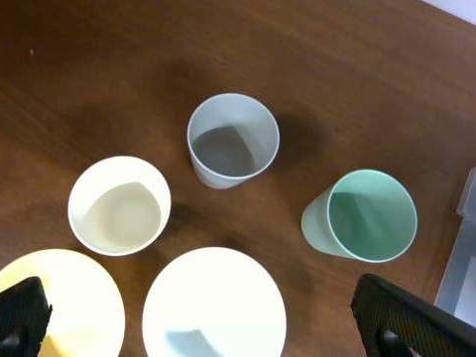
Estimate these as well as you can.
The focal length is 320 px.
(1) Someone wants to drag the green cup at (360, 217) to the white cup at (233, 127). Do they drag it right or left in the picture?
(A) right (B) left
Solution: (B) left
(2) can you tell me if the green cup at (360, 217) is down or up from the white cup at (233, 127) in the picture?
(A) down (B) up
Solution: (A) down
